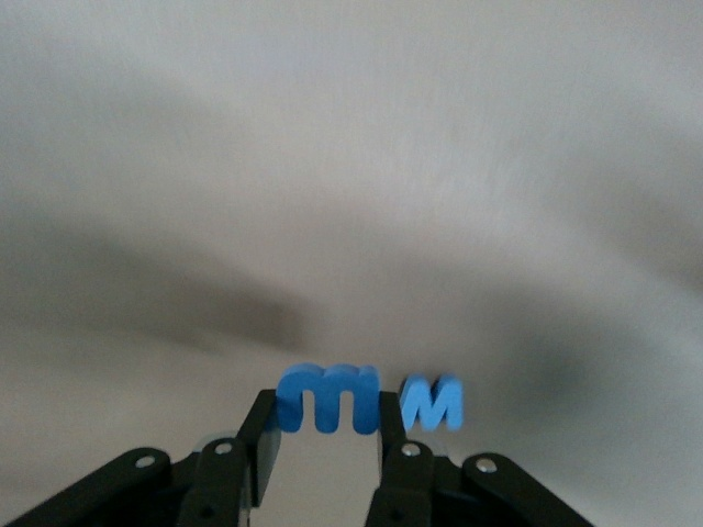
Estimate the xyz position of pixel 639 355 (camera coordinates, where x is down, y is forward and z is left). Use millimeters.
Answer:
(54, 261, -176)

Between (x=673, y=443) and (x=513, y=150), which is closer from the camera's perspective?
(x=513, y=150)

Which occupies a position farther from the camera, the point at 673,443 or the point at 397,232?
the point at 673,443

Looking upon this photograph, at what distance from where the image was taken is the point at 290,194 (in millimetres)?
207

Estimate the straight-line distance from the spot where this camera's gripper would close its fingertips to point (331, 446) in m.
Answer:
0.096

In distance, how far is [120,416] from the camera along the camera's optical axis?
22.7 centimetres

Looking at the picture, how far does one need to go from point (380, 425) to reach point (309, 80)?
0.151 metres

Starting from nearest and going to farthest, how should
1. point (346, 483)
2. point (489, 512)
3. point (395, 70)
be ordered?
point (489, 512)
point (395, 70)
point (346, 483)

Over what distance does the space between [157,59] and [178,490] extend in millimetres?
171

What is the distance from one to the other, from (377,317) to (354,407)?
0.088 metres

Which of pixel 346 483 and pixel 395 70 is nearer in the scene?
pixel 395 70

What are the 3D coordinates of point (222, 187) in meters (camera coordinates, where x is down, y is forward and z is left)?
(-0.039, 0.202, 0.063)

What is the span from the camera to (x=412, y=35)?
195 millimetres

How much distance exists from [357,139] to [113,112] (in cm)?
11.0

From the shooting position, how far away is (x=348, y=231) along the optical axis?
0.708ft

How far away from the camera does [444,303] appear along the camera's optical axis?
234 millimetres

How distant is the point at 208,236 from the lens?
0.207 meters

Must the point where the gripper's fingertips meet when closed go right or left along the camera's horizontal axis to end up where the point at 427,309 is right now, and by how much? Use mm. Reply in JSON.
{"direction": "right", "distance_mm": 50}

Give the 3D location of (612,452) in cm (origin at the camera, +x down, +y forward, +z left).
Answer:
(12.3, 28.0, -17.1)

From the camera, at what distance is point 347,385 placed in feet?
0.474

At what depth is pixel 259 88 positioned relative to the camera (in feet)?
0.630

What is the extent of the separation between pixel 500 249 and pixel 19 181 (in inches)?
9.23

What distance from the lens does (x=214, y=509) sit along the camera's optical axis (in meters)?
0.086

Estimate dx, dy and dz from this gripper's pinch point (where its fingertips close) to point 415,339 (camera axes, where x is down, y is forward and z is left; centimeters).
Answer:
(-2.2, 7.4, -4.4)

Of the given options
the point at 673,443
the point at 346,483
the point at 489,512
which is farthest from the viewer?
the point at 673,443

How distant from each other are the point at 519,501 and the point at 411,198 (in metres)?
0.149

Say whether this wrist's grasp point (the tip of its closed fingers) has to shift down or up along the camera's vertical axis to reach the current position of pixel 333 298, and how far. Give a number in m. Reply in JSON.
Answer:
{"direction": "up", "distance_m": 0.047}
